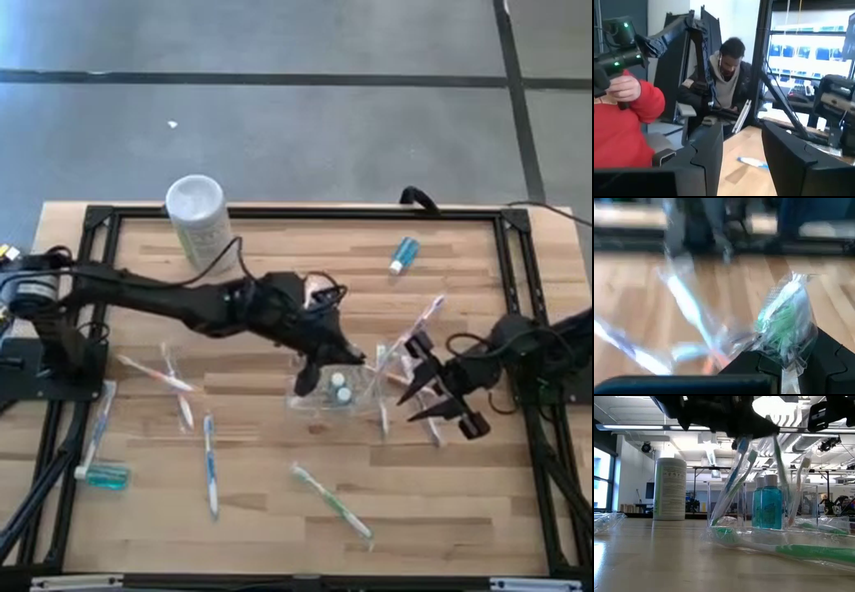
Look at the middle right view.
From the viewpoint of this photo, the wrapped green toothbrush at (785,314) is 8 centimetres away.
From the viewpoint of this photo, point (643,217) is 54 centimetres away.
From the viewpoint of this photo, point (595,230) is 48 centimetres away.
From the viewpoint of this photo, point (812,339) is 8 centimetres away.
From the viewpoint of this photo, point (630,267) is 43 centimetres away.
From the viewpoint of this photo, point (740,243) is 47 centimetres away.
